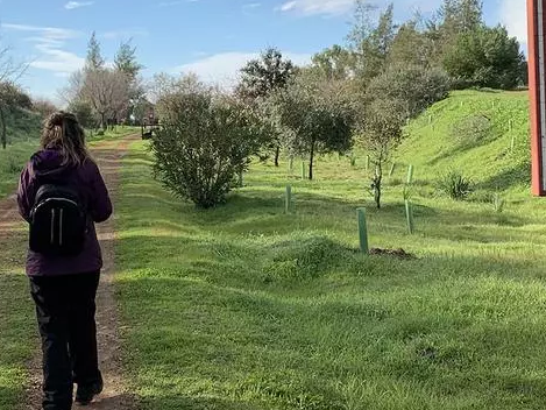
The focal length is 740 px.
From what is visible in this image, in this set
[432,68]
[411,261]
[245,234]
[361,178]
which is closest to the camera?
[411,261]

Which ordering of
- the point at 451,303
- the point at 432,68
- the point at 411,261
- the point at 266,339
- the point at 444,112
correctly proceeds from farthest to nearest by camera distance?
the point at 432,68, the point at 444,112, the point at 411,261, the point at 451,303, the point at 266,339

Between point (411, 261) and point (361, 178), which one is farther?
point (361, 178)

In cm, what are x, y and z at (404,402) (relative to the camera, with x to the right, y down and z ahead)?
(85, 128, 503)

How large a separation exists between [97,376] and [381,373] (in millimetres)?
2105

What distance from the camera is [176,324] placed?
6.36 metres

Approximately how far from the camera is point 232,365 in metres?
5.41

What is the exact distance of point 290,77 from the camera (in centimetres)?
4394

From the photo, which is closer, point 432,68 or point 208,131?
point 208,131

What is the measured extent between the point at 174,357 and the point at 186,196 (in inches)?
427

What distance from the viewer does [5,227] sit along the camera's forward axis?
12.1 meters

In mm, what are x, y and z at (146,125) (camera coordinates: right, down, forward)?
(-10934, -6881, 62652)

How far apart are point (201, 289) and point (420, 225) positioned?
27.3 ft

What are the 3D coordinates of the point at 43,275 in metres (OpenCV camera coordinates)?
(-1.36, 0.41, 4.35)

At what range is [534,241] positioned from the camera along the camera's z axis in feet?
41.2

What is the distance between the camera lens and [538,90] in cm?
214

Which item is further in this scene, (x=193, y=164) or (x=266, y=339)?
(x=193, y=164)

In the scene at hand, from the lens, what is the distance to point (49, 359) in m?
4.35

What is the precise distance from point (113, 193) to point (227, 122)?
3.82 m

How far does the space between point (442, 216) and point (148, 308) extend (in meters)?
11.1

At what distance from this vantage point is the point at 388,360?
5883 mm

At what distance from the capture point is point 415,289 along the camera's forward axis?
817cm

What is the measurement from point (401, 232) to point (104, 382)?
367 inches
